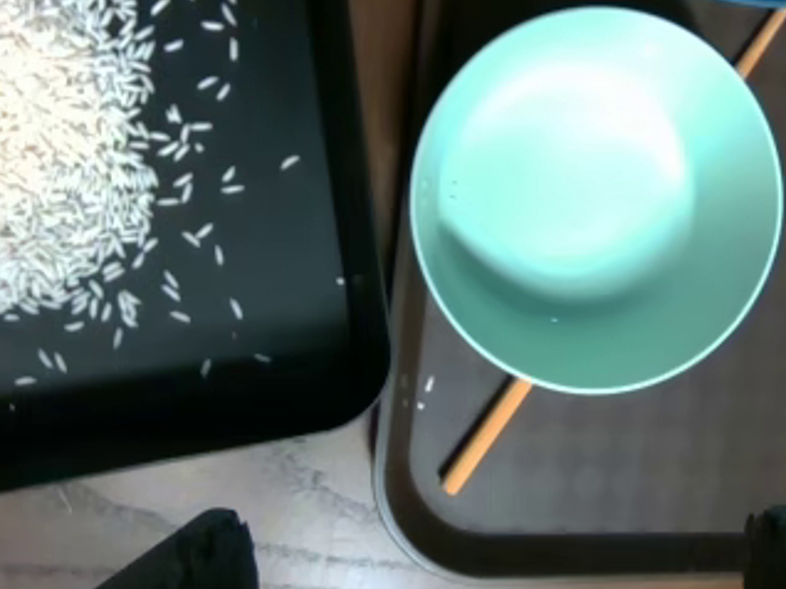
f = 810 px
Q: If someone looks at a mirrored copy of this photo, which side, left or right, should they search for the mint-green bowl at pixel [594, 176]?
A: Left.
Q: Which side of centre, right or left, is the only one the part of the black tray at pixel [132, 412] is absent from?
A: Right.
Q: If one arm comes in from the left edge of the photo and another from the right, which arm is nearer to the mint-green bowl at pixel [594, 176], left or right?
A: Right.
